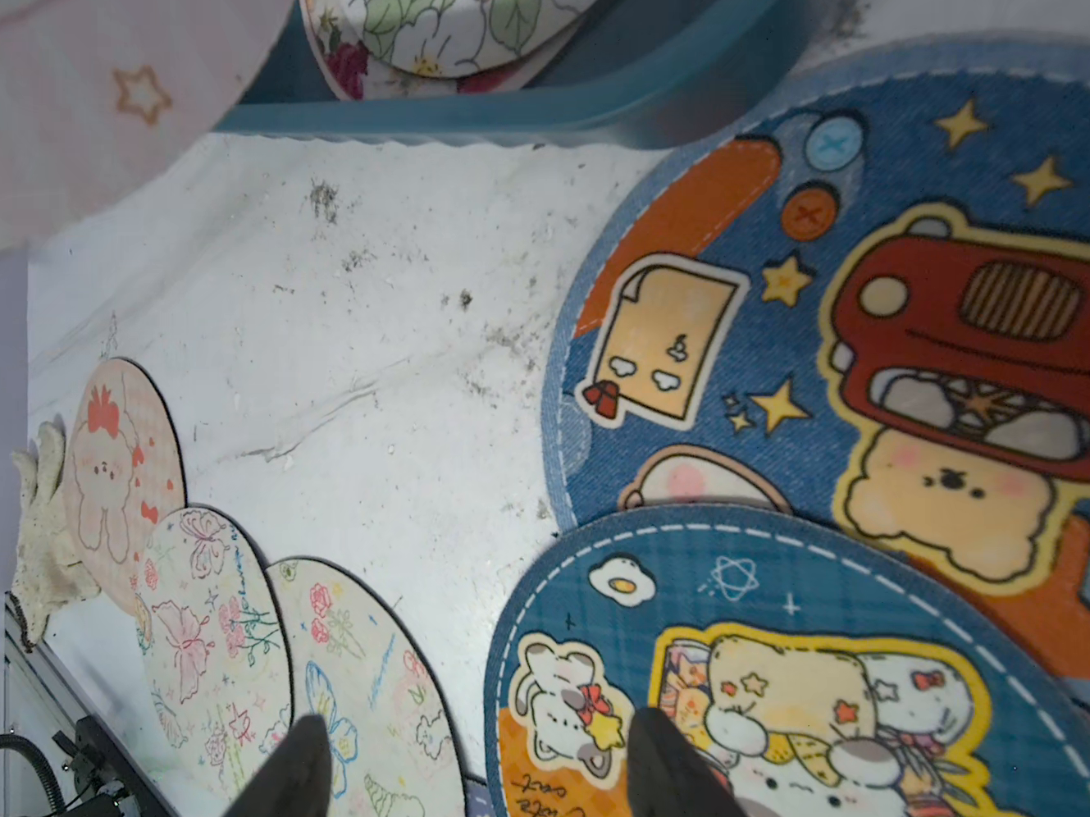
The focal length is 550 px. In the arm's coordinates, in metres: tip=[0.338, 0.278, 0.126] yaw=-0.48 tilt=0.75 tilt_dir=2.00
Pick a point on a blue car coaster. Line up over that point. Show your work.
Blue car coaster: at (974, 329)
Going straight down, the gripper lands at: (671, 589)
Offset right in the picture: about 0.072 m
Offset up in the picture: about 0.074 m
Picture right, in the arm's axes = (cos(yaw), sin(yaw)) = (cos(-0.48), sin(-0.48)) = (0.887, -0.462)
Picture up, in the arm's axes = (-sin(yaw), cos(yaw)) = (0.462, 0.887)
Move = offset right * picture right + offset up * picture up = 0.072 * (0.887, -0.462) + 0.074 * (0.462, 0.887) = (0.098, 0.032) m
Target = tip + move = (0.338, 0.278) + (0.098, 0.032) = (0.436, 0.310) m
Distance to move = sqrt(0.098^2 + 0.032^2) = 0.103 m
Lined up before the move (within 0.02 m)? 0.103 >= 0.02, so no
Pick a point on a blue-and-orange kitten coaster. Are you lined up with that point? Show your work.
Blue-and-orange kitten coaster: at (804, 755)
Going straight down, the gripper lands at: (671, 589)
Offset right in the picture: about 0.037 m
Offset up in the picture: about -0.041 m
Picture right, in the arm's axes = (cos(yaw), sin(yaw)) = (cos(-0.48), sin(-0.48)) = (0.887, -0.462)
Picture up, in the arm's axes = (-sin(yaw), cos(yaw)) = (0.462, 0.887)
Move = offset right * picture right + offset up * picture up = 0.037 * (0.887, -0.462) + (-0.041) * (0.462, 0.887) = (0.014, -0.053) m
Target = tip + move = (0.338, 0.278) + (0.014, -0.053) = (0.352, 0.225) m
Distance to move = sqrt(0.014^2 + (-0.053)^2) = 0.055 m
Lined up (within 0.02 m)? 0.055 >= 0.02, so no
